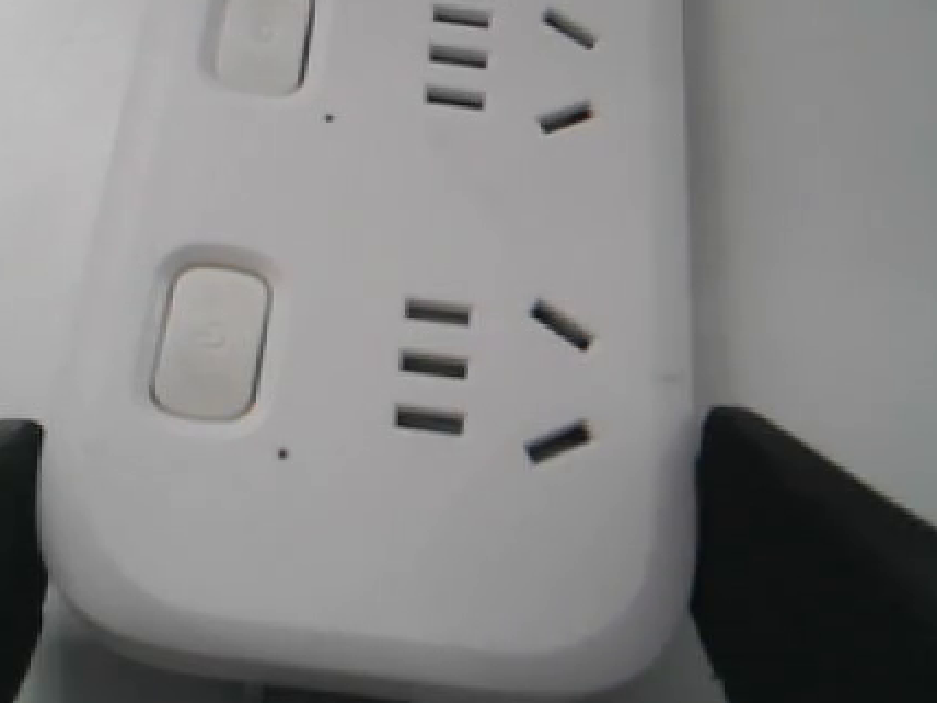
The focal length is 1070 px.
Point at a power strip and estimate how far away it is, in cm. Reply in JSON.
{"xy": [371, 439], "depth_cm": 11.3}
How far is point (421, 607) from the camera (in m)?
0.11
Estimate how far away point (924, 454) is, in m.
0.15
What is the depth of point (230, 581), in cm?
10.6
